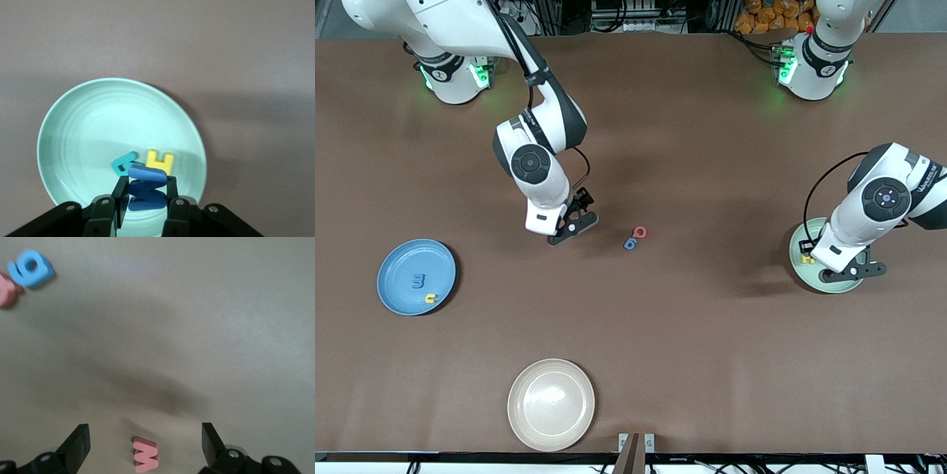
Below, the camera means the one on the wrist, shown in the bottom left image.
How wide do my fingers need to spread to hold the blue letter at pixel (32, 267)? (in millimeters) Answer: 35 mm.
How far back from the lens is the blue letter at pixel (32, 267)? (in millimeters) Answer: 166 mm.
